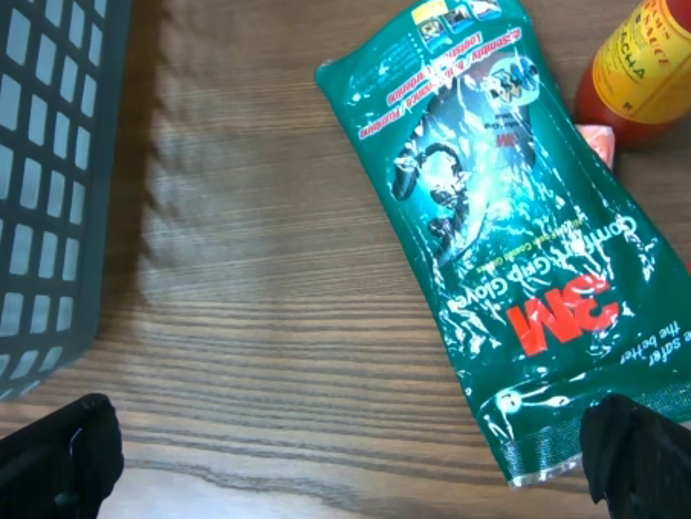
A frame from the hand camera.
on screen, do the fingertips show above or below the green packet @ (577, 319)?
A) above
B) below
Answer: B
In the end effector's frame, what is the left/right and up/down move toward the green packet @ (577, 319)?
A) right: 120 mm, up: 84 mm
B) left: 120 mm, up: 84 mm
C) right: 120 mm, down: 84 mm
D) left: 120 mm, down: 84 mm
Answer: C
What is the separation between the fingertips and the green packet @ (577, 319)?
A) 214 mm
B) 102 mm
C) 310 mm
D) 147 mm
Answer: A
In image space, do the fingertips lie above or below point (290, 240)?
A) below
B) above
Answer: A
